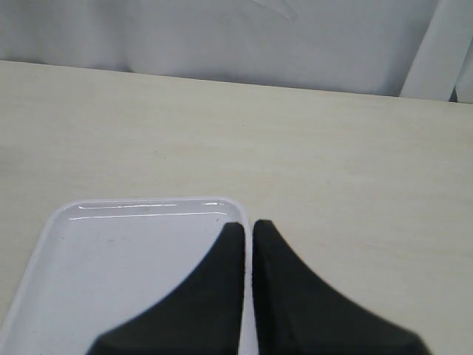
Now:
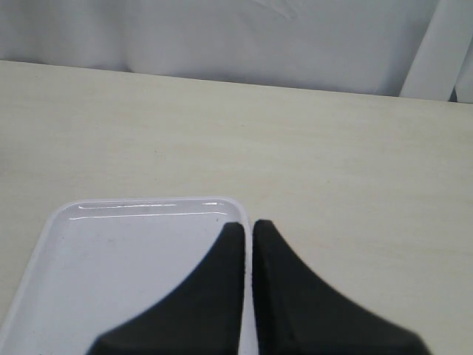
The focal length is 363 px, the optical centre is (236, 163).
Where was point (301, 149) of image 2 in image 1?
[301, 149]
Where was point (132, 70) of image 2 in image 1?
[132, 70]
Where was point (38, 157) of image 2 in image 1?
[37, 157]
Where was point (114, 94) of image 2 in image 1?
[114, 94]
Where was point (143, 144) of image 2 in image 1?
[143, 144]
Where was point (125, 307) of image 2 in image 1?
[125, 307]
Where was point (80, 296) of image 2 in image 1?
[80, 296]
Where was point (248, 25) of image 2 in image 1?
[248, 25]
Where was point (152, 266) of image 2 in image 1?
[152, 266]
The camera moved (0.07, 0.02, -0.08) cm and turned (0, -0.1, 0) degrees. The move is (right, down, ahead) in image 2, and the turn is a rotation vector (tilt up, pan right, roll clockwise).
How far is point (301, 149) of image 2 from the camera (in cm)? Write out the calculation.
Match in image 1: (301, 149)
Lens distortion: small
With the camera's turn undone = (301, 149) rotated by (0, 0.1, 0) degrees = (302, 149)
Shift in x = 302 - 301 = 1 px, too small to triangulate
Estimated depth: about 51.4 cm
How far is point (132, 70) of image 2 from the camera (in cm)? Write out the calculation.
Match in image 1: (132, 70)
Lens distortion: small
With the camera's turn undone = (132, 70) rotated by (0, 0.1, 0) degrees = (133, 70)
Shift in x = 133 - 132 = 1 px, too small to triangulate
Estimated depth: about 69.8 cm
